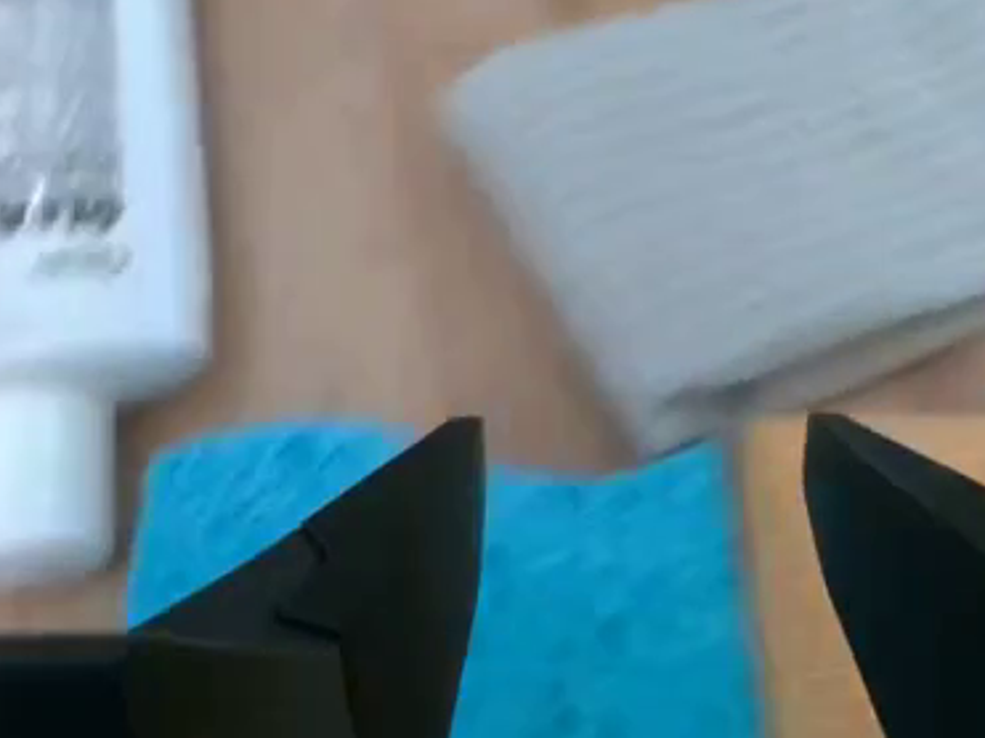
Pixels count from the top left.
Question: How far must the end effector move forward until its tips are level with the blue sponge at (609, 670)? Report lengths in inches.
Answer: About 1.0 inches.

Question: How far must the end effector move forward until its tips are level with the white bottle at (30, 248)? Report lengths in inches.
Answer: About 2.4 inches.

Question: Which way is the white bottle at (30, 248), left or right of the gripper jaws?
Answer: Left.

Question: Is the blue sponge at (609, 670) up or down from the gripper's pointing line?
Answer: Down.

